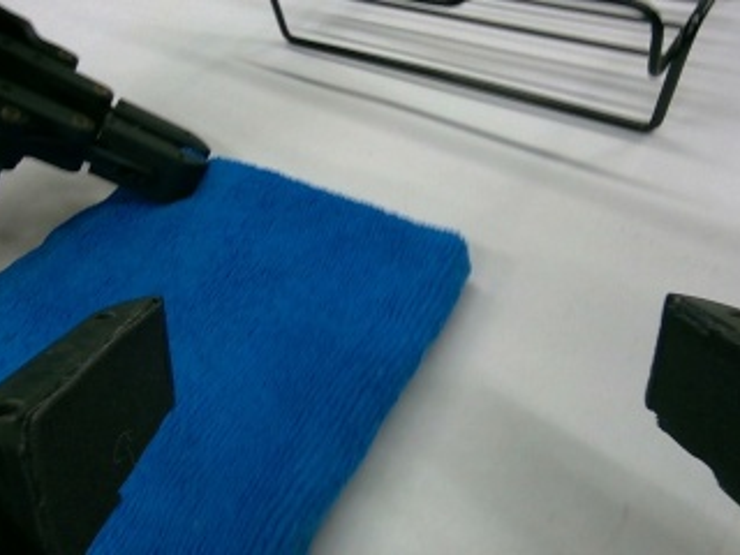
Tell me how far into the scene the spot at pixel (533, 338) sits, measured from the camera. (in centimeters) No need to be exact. Approximately 15 cm.
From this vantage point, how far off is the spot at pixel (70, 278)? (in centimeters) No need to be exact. Approximately 18 cm.
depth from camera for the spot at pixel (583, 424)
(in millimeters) Approximately 135 mm.
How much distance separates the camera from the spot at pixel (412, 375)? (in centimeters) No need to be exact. Approximately 15 cm.
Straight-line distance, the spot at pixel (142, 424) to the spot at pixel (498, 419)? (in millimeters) Approximately 95 mm.
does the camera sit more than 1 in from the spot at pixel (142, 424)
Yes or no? Yes.
